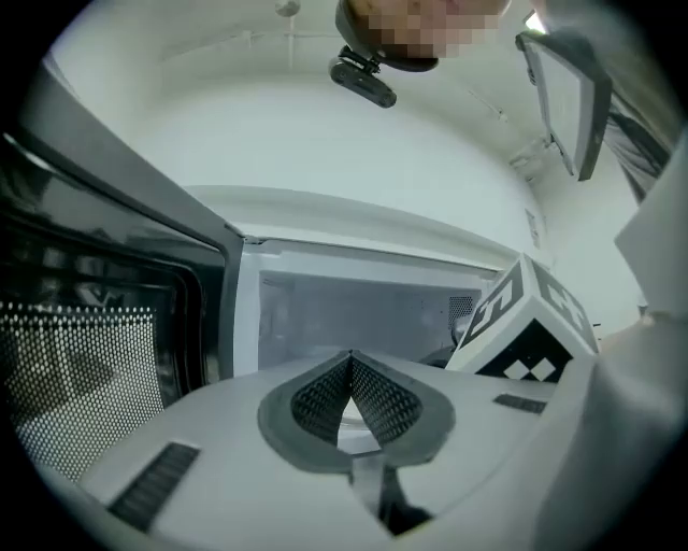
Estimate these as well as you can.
- Would you say the spot at pixel (396, 130) lies more than 0.5 meters from where the camera is?
- Yep
- Would you say the spot at pixel (419, 205) lies more than 0.6 meters from where the camera is?
- Yep
- Would you say the spot at pixel (225, 310) lies more than 0.2 meters from where the camera is?
- Nope
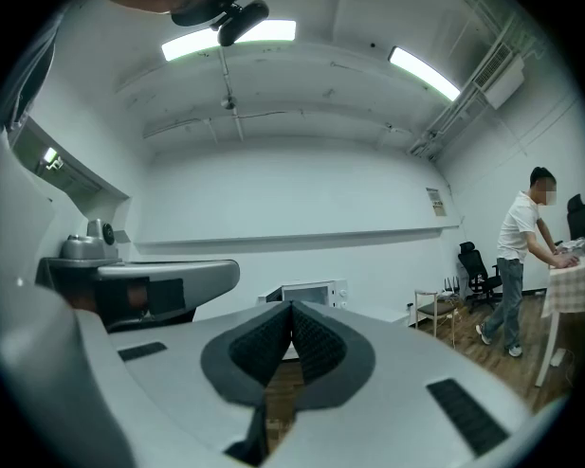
- Would you say the spot at pixel (356, 243) lies more than 4 meters from where the camera is?
- Nope
- Would you say the spot at pixel (341, 166) lies more than 4 meters from where the camera is?
- Nope
- Would you say the spot at pixel (321, 122) lies more than 4 meters from where the camera is?
- Nope
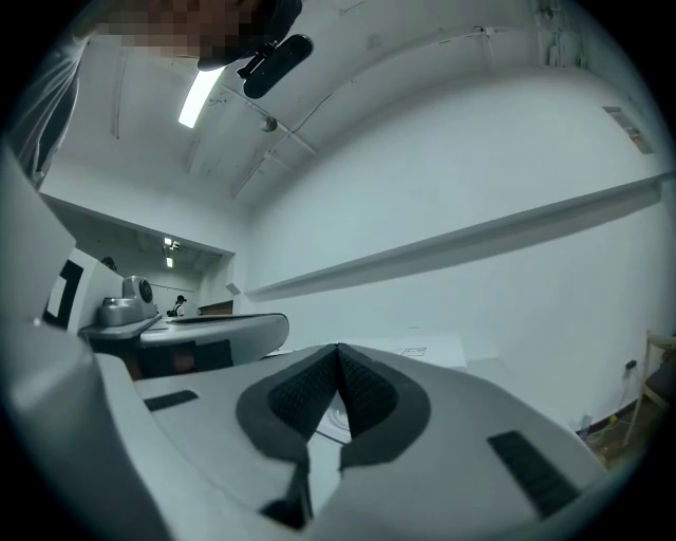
- Would you say the spot at pixel (439, 198) lies more than 0.47 meters from where the camera is?
- Yep
- Would you say the spot at pixel (212, 201) lies more than 4 meters from where the camera is?
- Nope
- Would you say the spot at pixel (294, 228) lies more than 3.9 meters from where the camera is?
- Nope
